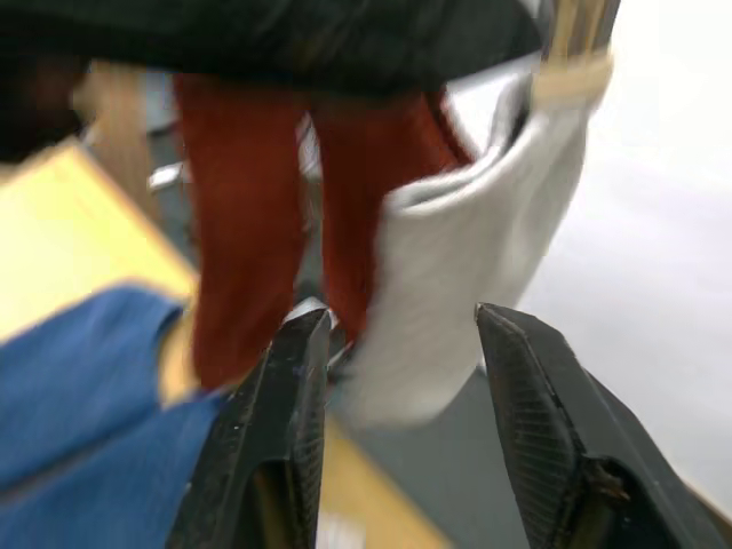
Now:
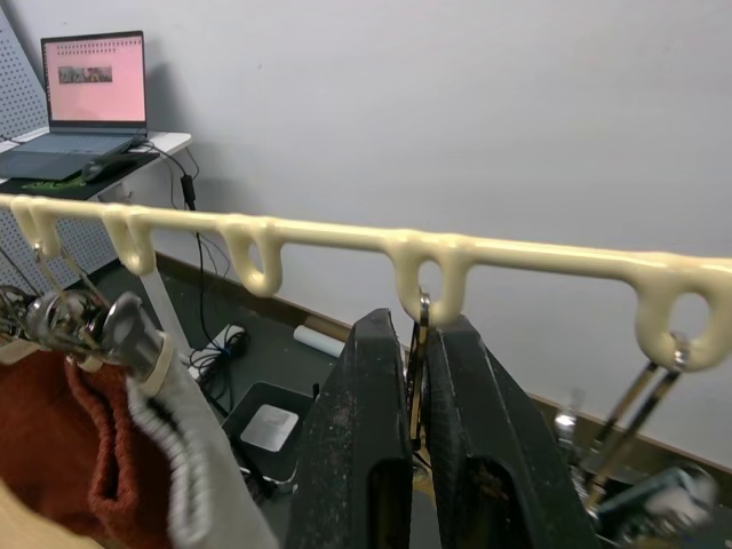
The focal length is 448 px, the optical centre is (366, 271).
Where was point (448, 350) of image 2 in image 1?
on the gripper
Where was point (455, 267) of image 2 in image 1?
moved
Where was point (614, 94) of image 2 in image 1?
out of view
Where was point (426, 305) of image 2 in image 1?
moved
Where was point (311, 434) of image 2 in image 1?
on the gripper
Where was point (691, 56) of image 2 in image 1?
out of view
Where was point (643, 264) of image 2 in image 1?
moved
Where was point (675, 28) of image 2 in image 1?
out of view
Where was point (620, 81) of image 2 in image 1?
out of view
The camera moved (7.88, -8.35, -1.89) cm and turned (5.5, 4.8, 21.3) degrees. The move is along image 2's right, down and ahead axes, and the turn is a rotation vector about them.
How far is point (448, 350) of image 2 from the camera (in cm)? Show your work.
Same point in image 1: it moves with the camera, so can't triangulate
Estimated depth ~ 7.8 cm
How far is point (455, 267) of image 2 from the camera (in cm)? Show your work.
Same point in image 1: it moved, so can't triangulate
Estimated depth ~ 7.9 cm
